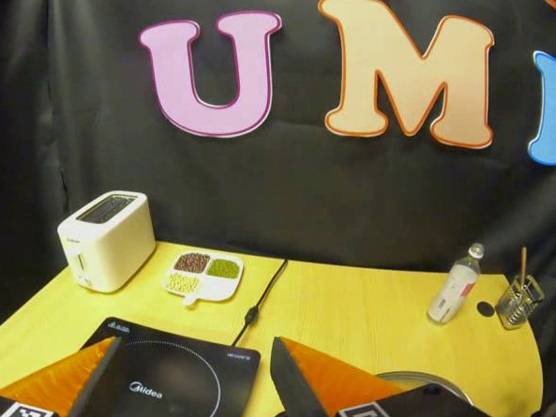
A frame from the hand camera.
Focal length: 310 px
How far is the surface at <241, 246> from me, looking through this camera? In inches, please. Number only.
26.8
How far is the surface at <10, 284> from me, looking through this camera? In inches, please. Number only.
20.0
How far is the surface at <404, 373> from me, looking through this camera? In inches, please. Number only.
14.1
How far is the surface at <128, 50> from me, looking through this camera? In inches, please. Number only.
19.8
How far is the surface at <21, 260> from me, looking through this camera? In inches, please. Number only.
21.5
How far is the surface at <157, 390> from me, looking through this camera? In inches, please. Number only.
12.0
